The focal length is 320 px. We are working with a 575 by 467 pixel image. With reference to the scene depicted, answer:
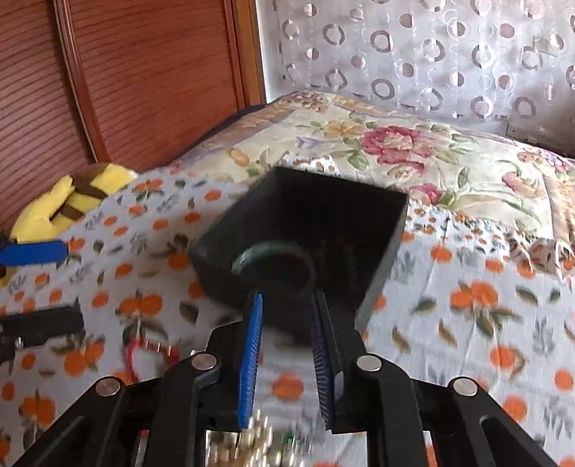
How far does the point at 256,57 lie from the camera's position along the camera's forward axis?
2.016 metres

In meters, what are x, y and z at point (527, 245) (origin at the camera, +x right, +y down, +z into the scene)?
(0.563, 0.033, 0.582)

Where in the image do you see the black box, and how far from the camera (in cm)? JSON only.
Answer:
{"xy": [302, 248], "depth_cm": 27.0}

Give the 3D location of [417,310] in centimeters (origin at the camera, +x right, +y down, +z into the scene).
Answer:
(9.8, 5.9, 22.0)

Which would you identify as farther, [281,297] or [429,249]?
[429,249]

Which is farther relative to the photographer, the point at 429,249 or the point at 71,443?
the point at 429,249

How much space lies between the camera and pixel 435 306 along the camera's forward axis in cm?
22.0

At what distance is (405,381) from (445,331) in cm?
15.8

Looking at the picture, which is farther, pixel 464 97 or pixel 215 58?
pixel 464 97

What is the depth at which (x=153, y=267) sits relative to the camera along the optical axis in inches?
11.13

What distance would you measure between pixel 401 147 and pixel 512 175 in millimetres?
394

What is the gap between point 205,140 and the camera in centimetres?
107.6

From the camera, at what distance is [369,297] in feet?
0.607

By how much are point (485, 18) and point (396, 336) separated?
75.72 inches

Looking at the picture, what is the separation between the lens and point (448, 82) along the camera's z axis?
5.171 ft

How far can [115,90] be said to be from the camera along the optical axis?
77.4cm

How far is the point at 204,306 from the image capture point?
0.244 m

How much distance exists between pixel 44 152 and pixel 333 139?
93.4 centimetres

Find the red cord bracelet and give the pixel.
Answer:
[141,352]
